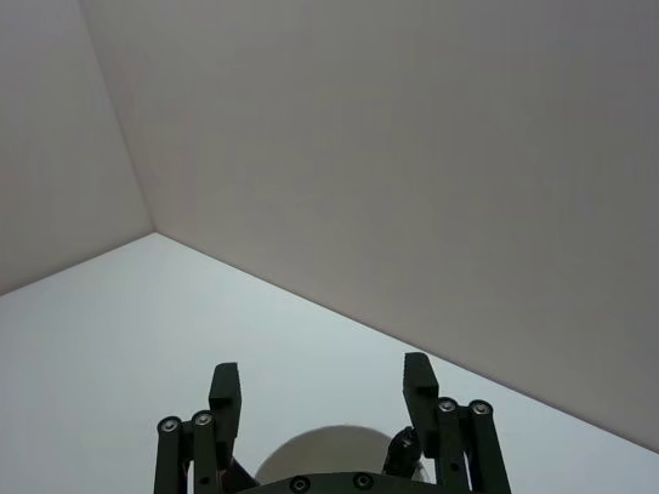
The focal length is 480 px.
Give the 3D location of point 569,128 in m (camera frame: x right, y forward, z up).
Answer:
(0.148, 0.297, 0.073)

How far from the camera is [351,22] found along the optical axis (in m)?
0.38

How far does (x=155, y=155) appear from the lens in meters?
0.76

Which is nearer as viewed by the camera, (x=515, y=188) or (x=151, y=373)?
(x=515, y=188)

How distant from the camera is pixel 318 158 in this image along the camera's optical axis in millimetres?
480

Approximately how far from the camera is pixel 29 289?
2.421 ft

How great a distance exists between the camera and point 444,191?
1.272 feet

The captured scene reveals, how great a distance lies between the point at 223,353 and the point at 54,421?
0.18 meters

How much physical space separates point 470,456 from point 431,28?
0.960 ft

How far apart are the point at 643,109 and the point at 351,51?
0.22 metres

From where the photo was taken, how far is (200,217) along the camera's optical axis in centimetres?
73.2

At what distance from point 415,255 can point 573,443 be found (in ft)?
0.62

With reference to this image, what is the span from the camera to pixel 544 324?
0.37 meters

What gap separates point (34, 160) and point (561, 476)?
79.5cm

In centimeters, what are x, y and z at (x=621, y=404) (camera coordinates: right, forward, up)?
(20.9, 35.1, -11.3)

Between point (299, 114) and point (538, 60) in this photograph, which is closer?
point (538, 60)

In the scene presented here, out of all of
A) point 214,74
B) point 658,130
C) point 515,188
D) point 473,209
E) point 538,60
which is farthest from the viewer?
point 214,74

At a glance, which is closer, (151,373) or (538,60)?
(538,60)

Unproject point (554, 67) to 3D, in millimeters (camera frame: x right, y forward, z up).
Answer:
(135, 289, 108)

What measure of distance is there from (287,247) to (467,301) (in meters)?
0.25

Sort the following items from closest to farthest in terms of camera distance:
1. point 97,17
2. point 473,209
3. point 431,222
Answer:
point 473,209
point 431,222
point 97,17

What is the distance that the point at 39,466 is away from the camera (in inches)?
16.47

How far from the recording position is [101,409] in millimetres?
470
